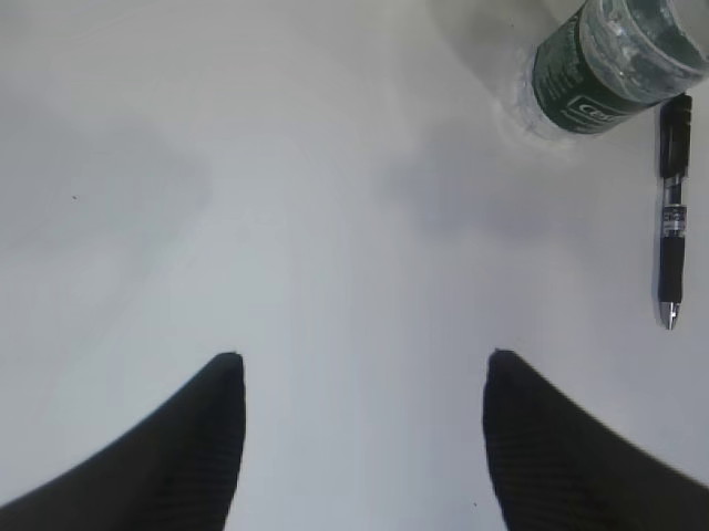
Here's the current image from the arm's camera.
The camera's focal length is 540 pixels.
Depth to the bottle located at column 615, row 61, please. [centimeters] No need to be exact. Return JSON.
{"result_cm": 23}
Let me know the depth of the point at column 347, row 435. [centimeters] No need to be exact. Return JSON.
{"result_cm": 31}
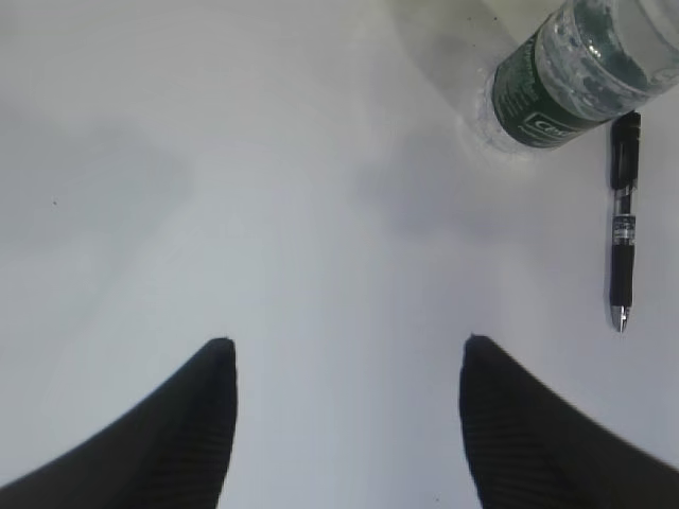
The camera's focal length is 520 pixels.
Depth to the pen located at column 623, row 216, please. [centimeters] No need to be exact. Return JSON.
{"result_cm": 33}
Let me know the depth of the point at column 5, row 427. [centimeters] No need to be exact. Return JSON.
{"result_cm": 29}
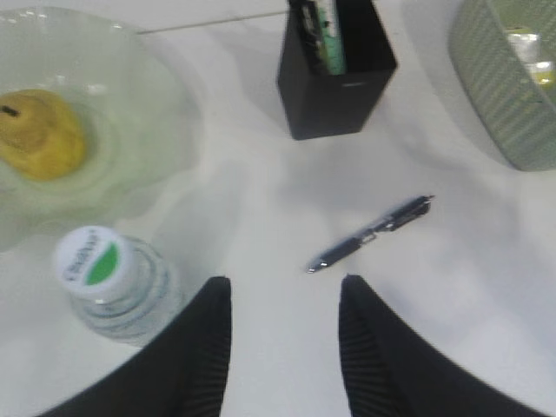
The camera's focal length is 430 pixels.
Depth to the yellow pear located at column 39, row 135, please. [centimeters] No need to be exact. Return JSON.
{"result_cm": 32}
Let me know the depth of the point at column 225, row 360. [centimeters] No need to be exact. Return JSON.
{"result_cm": 11}
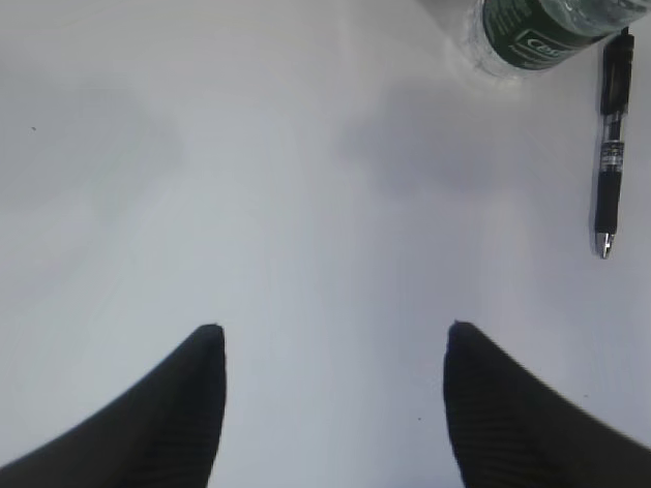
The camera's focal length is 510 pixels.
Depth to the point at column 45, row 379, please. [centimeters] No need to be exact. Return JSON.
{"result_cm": 29}
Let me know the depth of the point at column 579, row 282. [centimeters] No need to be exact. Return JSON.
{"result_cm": 32}
